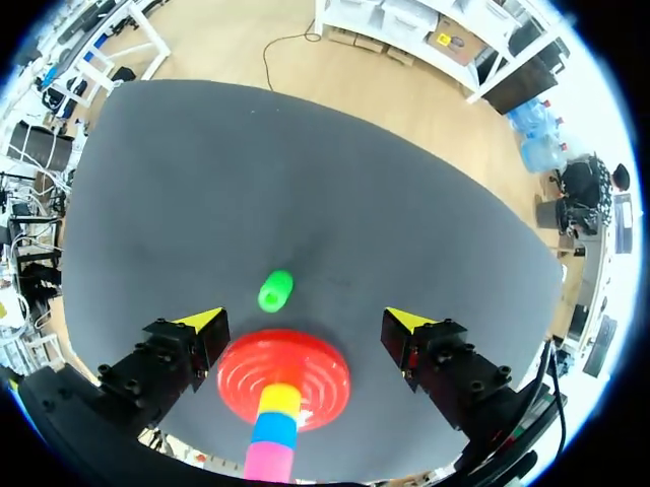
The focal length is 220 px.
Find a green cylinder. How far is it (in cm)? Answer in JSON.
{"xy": [276, 289], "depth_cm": 17.9}
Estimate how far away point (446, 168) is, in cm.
23.0
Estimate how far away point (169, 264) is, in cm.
22.6
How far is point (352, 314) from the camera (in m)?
0.231
